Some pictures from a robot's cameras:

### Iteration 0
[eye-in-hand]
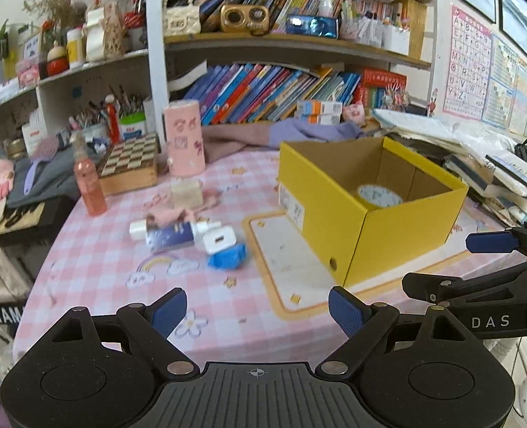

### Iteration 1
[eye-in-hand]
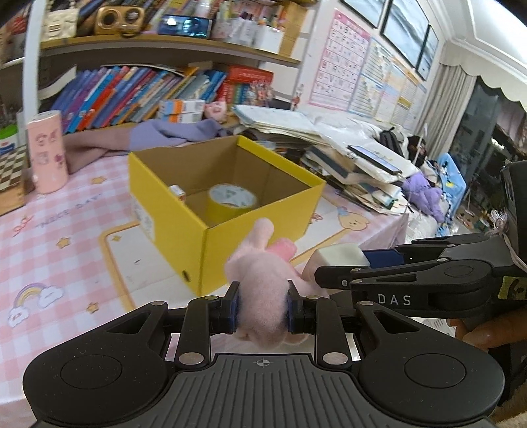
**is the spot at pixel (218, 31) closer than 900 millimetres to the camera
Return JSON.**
{"answer": true}

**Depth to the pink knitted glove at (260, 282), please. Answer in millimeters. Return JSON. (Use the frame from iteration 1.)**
{"answer_mm": 126}

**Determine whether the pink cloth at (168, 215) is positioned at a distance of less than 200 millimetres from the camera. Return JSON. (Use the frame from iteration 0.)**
{"answer": false}

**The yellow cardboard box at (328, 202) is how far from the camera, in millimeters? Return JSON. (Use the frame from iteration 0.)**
{"answer_mm": 314}

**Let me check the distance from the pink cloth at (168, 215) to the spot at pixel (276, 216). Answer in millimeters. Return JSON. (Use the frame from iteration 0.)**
{"answer_mm": 180}

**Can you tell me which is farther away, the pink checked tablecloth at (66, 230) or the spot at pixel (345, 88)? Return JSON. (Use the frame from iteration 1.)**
{"answer": "spot at pixel (345, 88)"}

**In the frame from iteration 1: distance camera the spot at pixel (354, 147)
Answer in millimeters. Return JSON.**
{"answer_mm": 644}

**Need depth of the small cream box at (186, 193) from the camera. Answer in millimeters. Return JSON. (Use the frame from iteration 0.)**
{"answer_mm": 429}

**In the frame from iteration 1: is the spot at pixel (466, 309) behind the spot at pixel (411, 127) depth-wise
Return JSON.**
{"answer": false}

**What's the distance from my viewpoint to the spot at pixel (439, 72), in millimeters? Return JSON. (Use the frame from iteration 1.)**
{"answer_mm": 2388}

